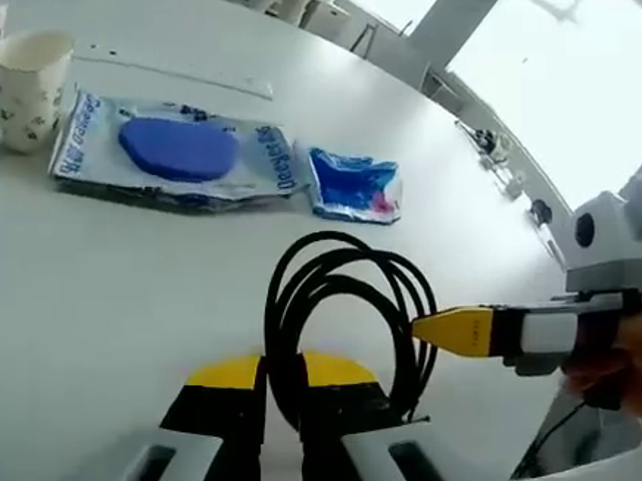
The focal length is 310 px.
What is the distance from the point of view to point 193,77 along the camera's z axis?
330mm

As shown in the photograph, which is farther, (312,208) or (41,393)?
(312,208)

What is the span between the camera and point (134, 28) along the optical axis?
0.335 meters

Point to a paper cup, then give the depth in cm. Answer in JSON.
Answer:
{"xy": [31, 88], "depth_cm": 11.4}

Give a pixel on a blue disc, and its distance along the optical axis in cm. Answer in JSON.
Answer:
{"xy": [173, 150], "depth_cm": 22.7}

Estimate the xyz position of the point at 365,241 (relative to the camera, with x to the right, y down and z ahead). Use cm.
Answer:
(4.6, 0.2, 31.9)

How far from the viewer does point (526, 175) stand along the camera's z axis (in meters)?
1.825

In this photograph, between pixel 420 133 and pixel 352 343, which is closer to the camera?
pixel 352 343

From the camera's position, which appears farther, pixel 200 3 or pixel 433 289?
pixel 200 3

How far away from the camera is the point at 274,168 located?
27.9 cm

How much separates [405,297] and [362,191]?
13.5cm

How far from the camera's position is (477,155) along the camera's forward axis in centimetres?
108.5

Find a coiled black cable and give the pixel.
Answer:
(343, 299)

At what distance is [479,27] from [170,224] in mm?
2911

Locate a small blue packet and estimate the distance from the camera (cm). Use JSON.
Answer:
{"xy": [355, 184], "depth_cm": 35.2}

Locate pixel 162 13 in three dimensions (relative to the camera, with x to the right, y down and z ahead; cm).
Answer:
(-28.8, -43.0, 41.6)

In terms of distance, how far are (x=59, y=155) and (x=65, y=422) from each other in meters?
0.174

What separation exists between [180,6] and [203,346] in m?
0.699

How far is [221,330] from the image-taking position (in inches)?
7.15

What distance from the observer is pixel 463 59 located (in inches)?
84.57

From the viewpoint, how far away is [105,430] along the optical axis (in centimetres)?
10.7
